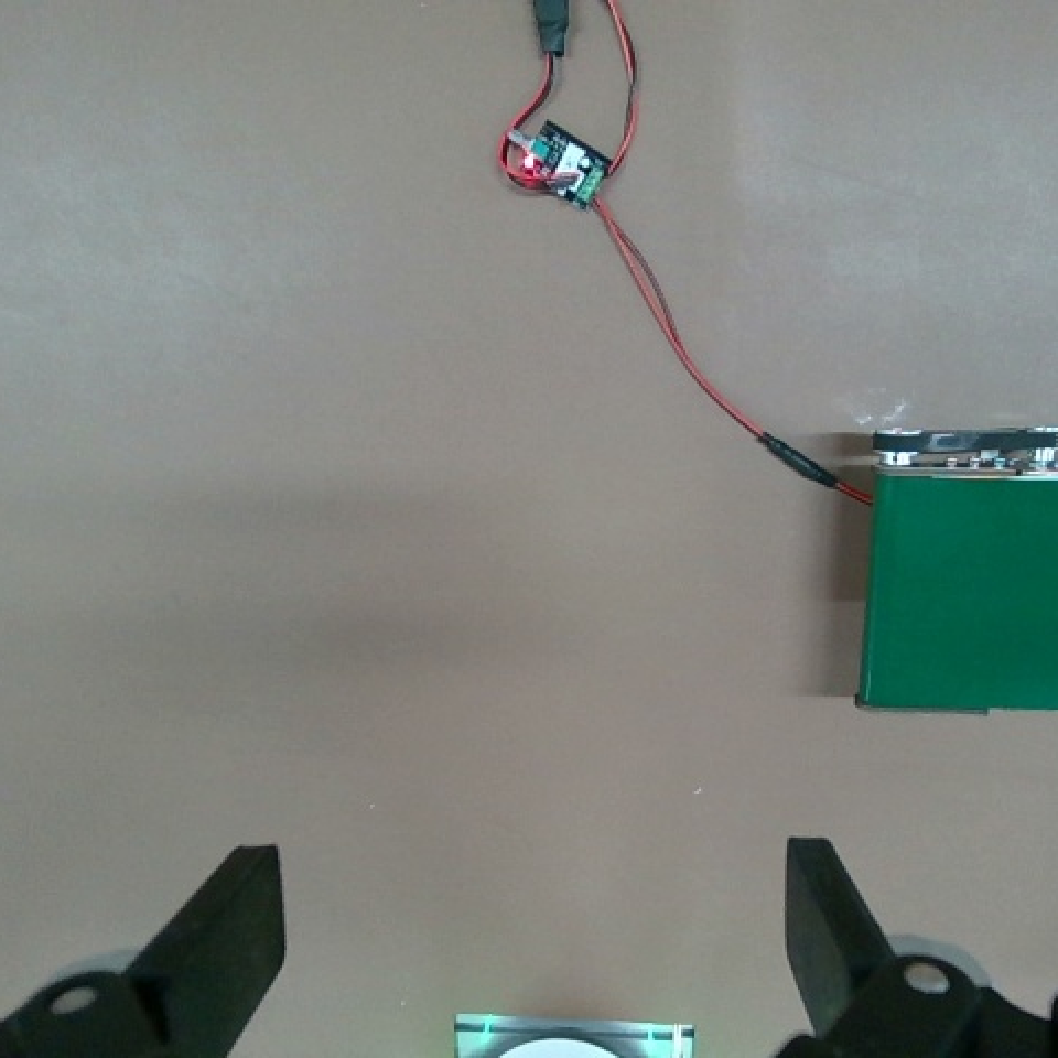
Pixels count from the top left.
What distance separates the small circuit board located at (x=565, y=159) from the camera?
1. 113 cm
2. 25 cm
3. 53 cm
Answer: 3. 53 cm
Estimate the actual length of the small circuit board located at (x=565, y=159).
1. 5 cm
2. 3 cm
Answer: 1. 5 cm
Tell me if the small circuit board located at (x=565, y=159) would slide into a 2 cm opening without touching the sides.
1. Yes
2. No
Answer: 2. No
